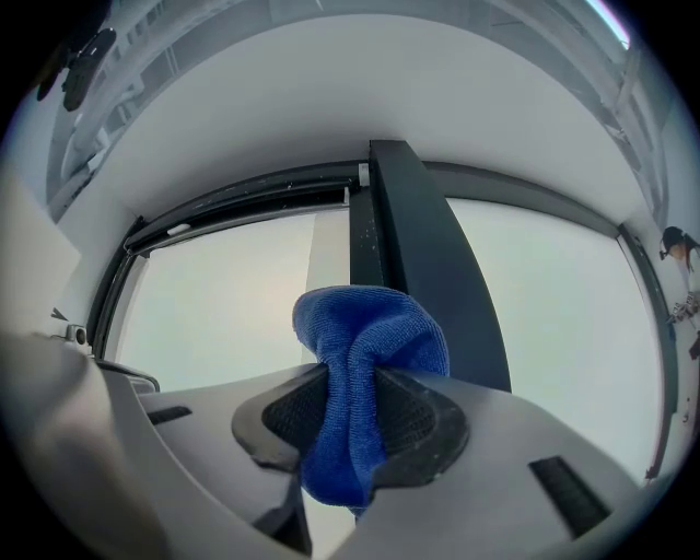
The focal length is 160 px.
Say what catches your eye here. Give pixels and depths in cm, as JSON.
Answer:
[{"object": "cloth", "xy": [366, 335], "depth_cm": 9.5}]

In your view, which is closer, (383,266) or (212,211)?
(383,266)

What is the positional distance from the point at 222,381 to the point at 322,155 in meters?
0.49

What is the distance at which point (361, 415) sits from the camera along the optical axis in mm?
88

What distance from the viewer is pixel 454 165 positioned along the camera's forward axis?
320 mm

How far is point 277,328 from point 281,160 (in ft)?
1.23

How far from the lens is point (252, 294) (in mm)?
273

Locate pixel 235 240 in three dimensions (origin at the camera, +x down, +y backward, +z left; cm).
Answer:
(-9.5, -34.7, 28.2)

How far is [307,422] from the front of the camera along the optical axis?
0.237 feet

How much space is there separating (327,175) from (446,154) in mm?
306

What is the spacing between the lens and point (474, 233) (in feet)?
0.99

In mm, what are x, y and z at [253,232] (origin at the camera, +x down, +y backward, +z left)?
(-111, -352, 235)

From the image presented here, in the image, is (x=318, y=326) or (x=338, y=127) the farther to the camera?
(x=338, y=127)

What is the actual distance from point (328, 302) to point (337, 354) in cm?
3.4

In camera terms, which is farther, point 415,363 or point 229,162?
point 229,162

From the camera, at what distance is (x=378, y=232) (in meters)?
0.20

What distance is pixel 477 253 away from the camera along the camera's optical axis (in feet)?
0.92

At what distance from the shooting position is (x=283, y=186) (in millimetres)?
253
